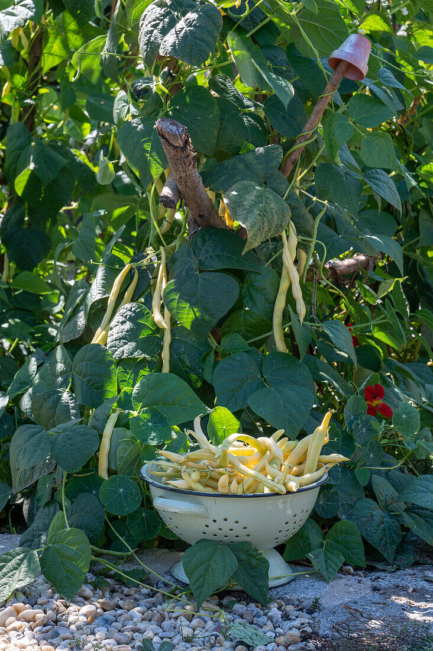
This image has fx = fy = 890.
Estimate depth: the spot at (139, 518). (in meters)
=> 1.339 m.
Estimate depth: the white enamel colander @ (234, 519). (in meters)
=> 1.201 m.
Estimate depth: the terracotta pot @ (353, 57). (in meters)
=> 1.327 m.
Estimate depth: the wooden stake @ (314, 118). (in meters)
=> 1.406 m.
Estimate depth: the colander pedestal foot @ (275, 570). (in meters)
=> 1.288 m.
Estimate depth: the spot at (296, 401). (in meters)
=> 1.322 m.
